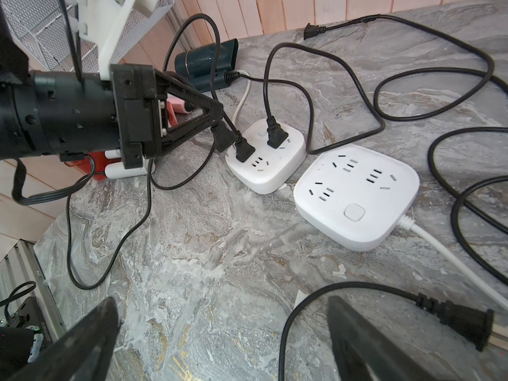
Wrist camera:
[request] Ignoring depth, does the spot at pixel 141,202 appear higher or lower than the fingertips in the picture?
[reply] higher
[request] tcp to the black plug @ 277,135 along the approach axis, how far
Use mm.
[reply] 225 mm
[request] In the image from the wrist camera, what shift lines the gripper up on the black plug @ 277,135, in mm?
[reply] right: 70 mm, up: 18 mm
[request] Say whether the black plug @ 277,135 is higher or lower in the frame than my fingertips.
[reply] higher
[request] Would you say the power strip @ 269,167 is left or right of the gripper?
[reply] right
